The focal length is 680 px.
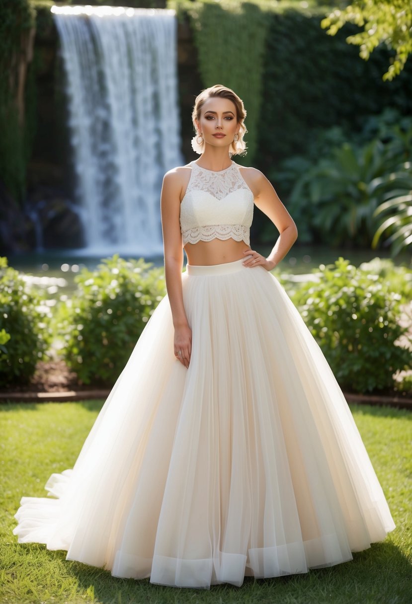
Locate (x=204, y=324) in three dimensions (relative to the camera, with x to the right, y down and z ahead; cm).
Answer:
(-1, 9, 285)

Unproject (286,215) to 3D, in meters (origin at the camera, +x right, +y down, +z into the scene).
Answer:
(0.38, -0.41, 3.23)

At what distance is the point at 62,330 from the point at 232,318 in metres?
3.05

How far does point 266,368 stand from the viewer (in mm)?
2834

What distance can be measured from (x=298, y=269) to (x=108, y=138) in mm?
7344

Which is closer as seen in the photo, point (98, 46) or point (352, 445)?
point (352, 445)

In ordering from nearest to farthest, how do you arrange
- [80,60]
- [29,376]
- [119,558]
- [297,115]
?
[119,558], [29,376], [80,60], [297,115]

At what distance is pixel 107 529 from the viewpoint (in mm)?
2723

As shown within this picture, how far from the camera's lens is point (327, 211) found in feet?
53.2

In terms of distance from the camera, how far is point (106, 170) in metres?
17.6

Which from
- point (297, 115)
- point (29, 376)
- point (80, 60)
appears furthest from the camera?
point (297, 115)

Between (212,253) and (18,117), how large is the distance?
14.4m

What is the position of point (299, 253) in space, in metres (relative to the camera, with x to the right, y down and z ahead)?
(2.14, -1.11, 15.52)

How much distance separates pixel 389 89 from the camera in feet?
67.4

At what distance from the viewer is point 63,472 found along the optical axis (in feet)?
12.1

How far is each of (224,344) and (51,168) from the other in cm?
1645

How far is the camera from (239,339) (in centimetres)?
286

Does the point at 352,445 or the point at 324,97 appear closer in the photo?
the point at 352,445

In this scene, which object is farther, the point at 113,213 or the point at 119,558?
the point at 113,213

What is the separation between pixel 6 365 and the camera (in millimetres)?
5418

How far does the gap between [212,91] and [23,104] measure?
1451 centimetres

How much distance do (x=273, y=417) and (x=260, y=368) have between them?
0.67ft

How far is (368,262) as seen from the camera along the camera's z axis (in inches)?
534
